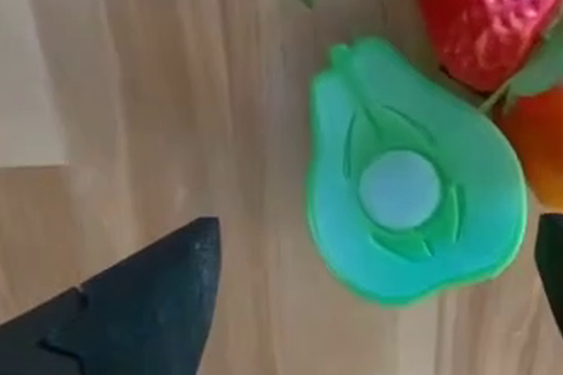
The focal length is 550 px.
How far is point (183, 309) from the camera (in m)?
0.08
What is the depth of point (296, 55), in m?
0.14
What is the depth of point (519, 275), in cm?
16.2
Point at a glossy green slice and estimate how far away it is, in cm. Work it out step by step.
Location: (415, 181)
Opposite edges: (417, 72), (417, 299)
Apparent size = 299 - 72 = 227 px
Physical size ≈ 5.0 cm
Distance = focal length · physical size / apparent size = 550 · 5.0 / 227 = 12.1 cm
